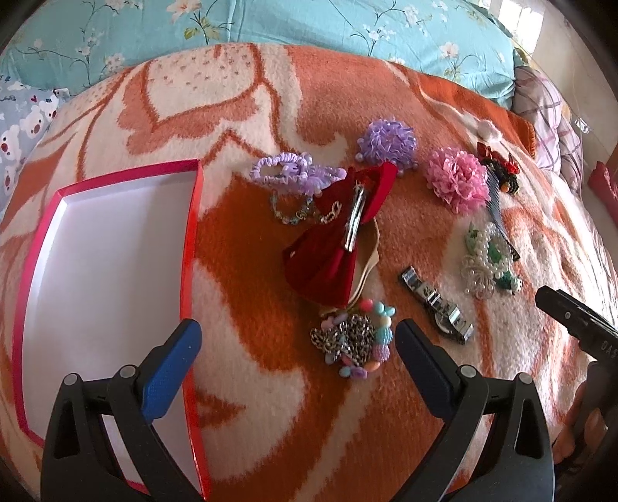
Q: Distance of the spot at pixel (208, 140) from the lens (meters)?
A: 0.260 meters
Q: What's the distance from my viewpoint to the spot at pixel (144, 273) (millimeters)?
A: 173 millimeters
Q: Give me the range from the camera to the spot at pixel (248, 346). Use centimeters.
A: 16.6 centimeters
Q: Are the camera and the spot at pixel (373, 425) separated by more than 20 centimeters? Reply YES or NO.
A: NO
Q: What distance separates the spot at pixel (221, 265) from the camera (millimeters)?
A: 192 millimeters
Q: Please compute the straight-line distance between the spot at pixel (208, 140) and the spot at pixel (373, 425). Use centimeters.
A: 33.7 centimeters
